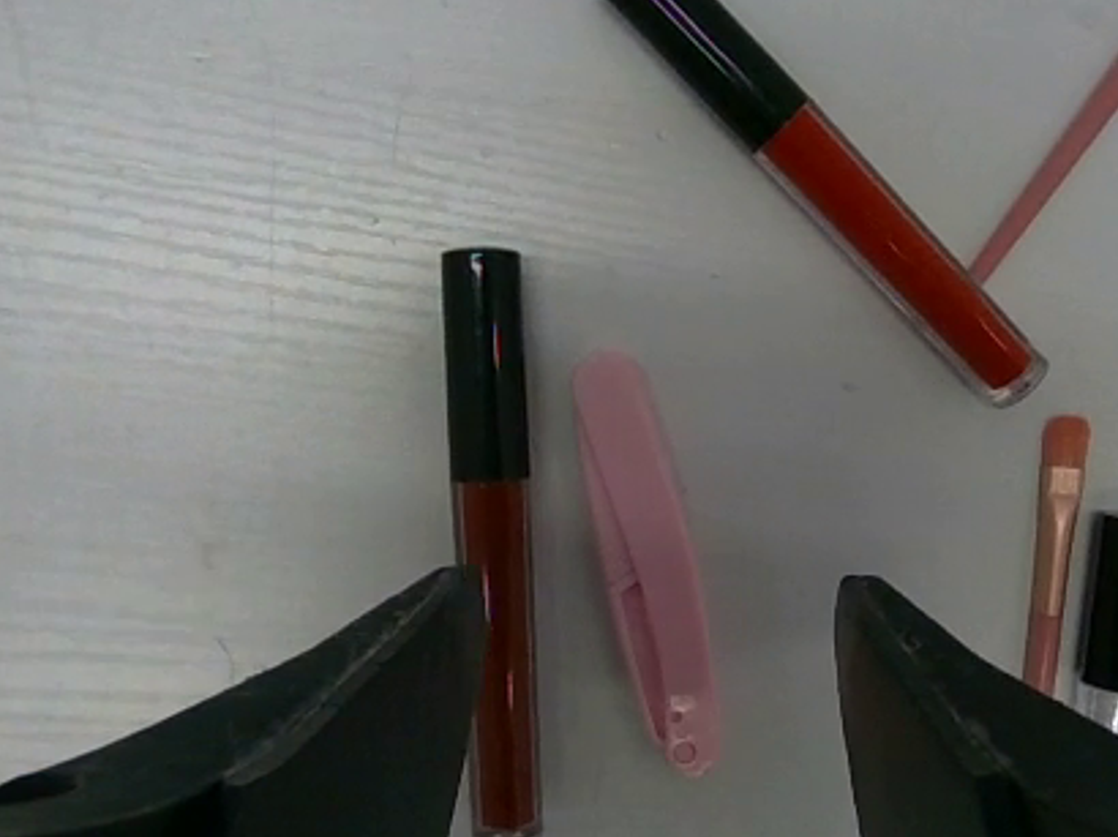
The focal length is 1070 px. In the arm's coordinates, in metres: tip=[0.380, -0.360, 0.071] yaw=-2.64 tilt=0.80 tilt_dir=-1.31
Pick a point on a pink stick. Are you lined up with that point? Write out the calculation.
Pink stick: at (650, 560)
Going straight down, the gripper lands at: (610, 542)
Gap right in the picture ~ 0.006 m
Gap up in the picture ~ -0.003 m
Picture right, in the arm's axes = (cos(yaw), sin(yaw)) = (cos(-2.64), sin(-2.64)) = (-0.877, -0.481)
Picture up, in the arm's axes = (-sin(yaw), cos(yaw)) = (0.481, -0.877)
Move = gap right * picture right + gap up * picture up = 0.006 * (-0.877, -0.481) + (-0.003) * (0.481, -0.877) = (-0.007, 0.000) m
Goal = tip + move = (0.380, -0.360) + (-0.007, 0.000) = (0.373, -0.360) m
Distance to move = sqrt((-0.007)**2 + 0.000**2) = 0.007 m
Lined up (within 0.02 m)? 0.007 < 0.02, so yes
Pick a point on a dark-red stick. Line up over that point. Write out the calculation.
Dark-red stick: at (489, 538)
Going straight down, the gripper lands at: (610, 542)
Gap right in the picture ~ -0.022 m
Gap up in the picture ~ 0.002 m
Picture right, in the arm's axes = (cos(yaw), sin(yaw)) = (cos(-2.64), sin(-2.64)) = (-0.877, -0.481)
Picture up, in the arm's axes = (-sin(yaw), cos(yaw)) = (0.481, -0.877)
Move = gap right * picture right + gap up * picture up = -0.022 * (-0.877, -0.481) + 0.002 * (0.481, -0.877) = (0.020, 0.009) m
Goal = tip + move = (0.380, -0.360) + (0.020, 0.009) = (0.400, -0.351) m
Distance to move = sqrt(0.020**2 + 0.009**2) = 0.022 m
Lined up to begin with (within 0.02 m)? 0.022 >= 0.02, so no
